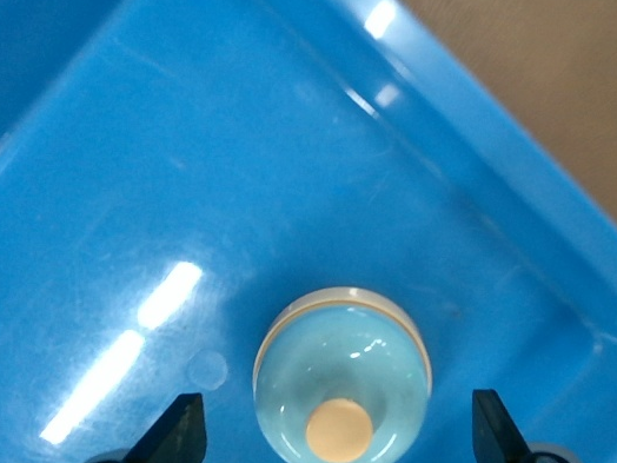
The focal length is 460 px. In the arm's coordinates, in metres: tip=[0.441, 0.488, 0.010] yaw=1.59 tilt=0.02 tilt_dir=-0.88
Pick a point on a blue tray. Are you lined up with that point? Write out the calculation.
Blue tray: pixel (237, 119)
Going straight down, the gripper lands at: (338, 399)
Gap right in the picture ~ -0.035 m
Gap up in the picture ~ 0.101 m
Picture right, in the arm's axes = (cos(yaw), sin(yaw)) = (cos(1.59), sin(1.59)) = (-0.019, 1.000)
Picture up, in the arm's axes = (-sin(yaw), cos(yaw)) = (-1.000, -0.019)
Move = gap right * picture right + gap up * picture up = -0.035 * (-0.019, 1.000) + 0.101 * (-1.000, -0.019) = (-0.100, -0.037) m
Target = tip + move = (0.441, 0.488) + (-0.100, -0.037) = (0.341, 0.451) m
Distance to move = sqrt((-0.100)**2 + (-0.037)**2) = 0.107 m
Lined up (within 0.02 m)? 0.107 >= 0.02, so no
